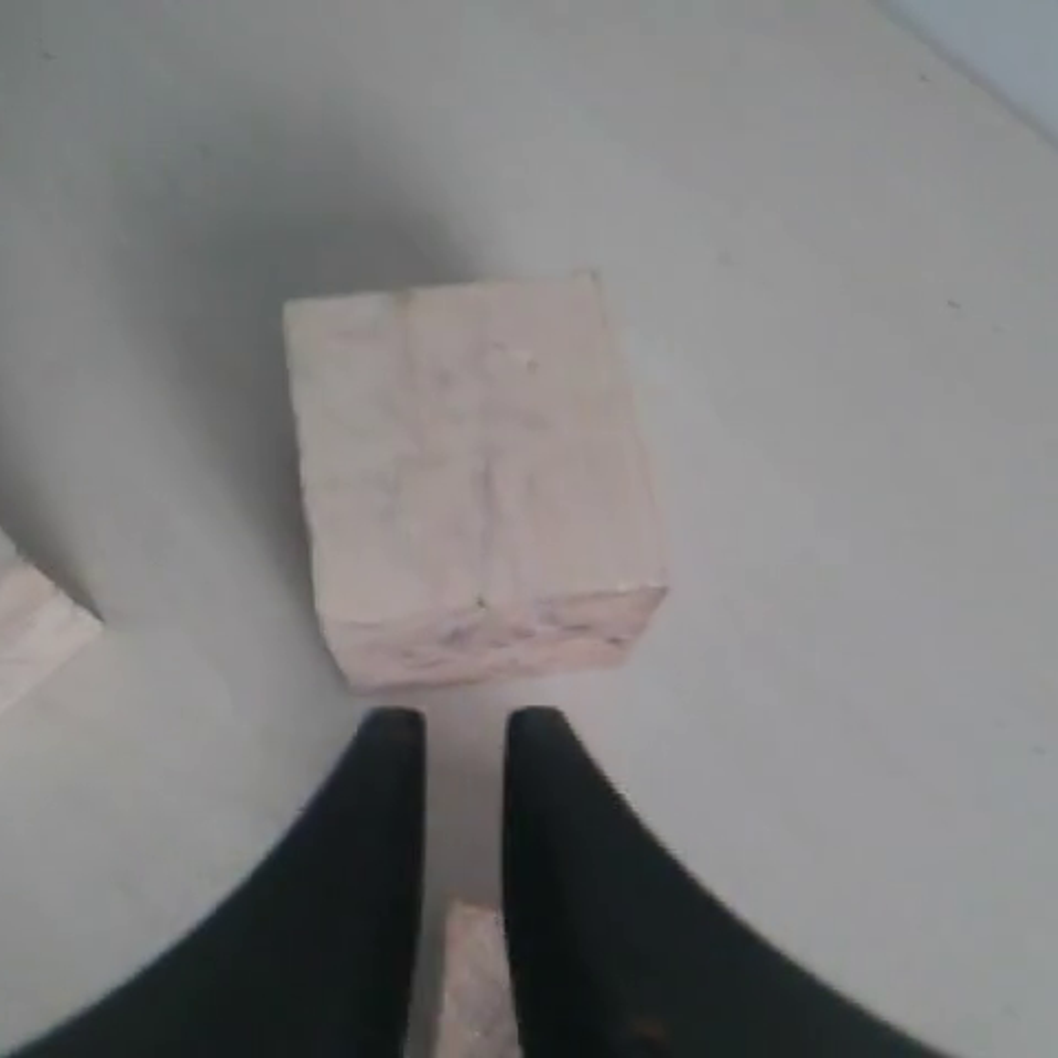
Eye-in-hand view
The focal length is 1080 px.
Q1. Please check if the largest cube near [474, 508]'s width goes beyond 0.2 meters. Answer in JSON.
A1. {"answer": false}

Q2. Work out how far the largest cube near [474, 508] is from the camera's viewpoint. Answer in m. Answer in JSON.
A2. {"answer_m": 0.230}

